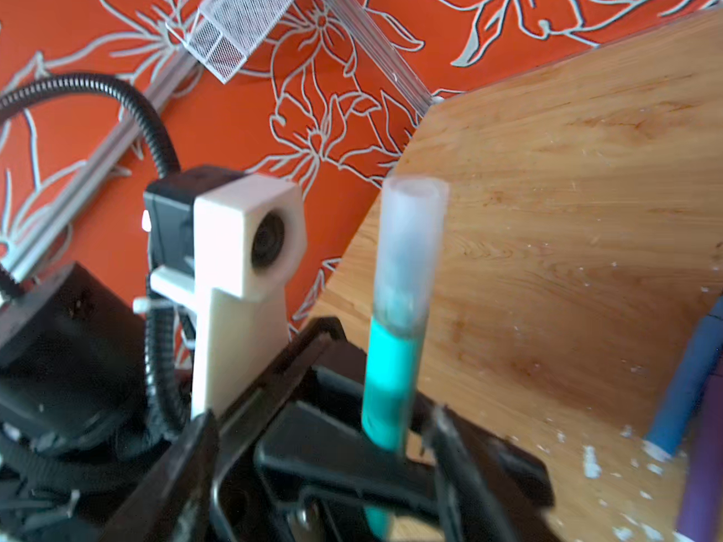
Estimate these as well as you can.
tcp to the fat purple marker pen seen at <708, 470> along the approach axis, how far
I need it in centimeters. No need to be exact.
Looks like 7 centimeters.
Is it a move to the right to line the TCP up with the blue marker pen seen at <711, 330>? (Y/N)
Y
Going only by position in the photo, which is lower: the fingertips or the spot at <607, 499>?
In the photo, the spot at <607, 499> appears lower than the fingertips.
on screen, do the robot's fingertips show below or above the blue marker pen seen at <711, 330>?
The robot's fingertips appear below the blue marker pen seen at <711, 330> in the 2D image.
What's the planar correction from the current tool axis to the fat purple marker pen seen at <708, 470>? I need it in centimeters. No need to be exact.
Aligning the claw with the fat purple marker pen seen at <708, 470> in the gripper's own frame takes 23 centimeters right and 14 centimeters down.
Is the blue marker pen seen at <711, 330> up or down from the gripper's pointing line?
To aim directly at the blue marker pen seen at <711, 330>, the end effector must shift, in its own frame, down.
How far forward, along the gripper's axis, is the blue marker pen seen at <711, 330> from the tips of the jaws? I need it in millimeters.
130 millimeters from the fingertips.
